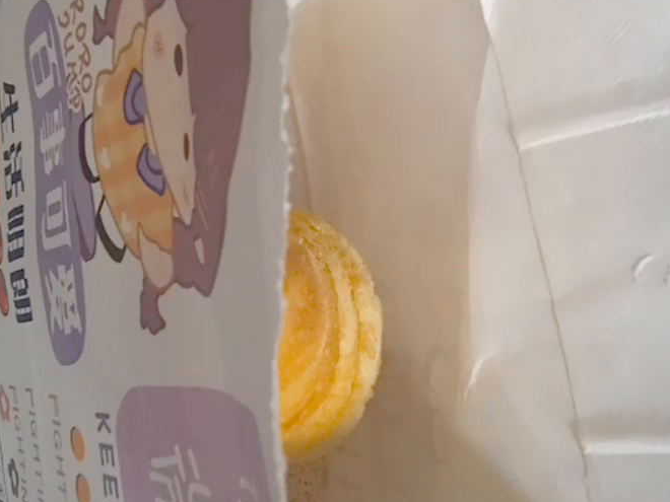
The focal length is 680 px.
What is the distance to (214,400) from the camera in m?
0.112

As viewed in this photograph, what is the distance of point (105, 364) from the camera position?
15.8 cm

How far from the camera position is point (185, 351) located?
0.121m

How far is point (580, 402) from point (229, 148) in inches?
6.12

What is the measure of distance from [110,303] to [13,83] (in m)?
0.105

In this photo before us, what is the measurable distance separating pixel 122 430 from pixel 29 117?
4.13 inches

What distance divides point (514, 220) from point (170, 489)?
0.142 metres

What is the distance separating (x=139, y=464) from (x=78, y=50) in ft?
0.305

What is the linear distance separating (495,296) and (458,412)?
4.2 cm

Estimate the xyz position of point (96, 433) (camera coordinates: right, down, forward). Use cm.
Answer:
(-5.9, 4.1, 16.6)

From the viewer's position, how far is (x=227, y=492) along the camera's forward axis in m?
0.111

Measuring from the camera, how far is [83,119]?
16.1cm

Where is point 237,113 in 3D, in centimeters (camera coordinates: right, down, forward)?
(-1.6, -2.0, 10.4)

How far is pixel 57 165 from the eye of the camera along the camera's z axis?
18.0 centimetres

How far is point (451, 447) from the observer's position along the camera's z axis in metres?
0.252

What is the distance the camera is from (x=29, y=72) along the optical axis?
0.201 metres

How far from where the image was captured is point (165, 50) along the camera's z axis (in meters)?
0.122

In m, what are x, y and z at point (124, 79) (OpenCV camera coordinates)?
(-0.045, -0.034, 0.138)
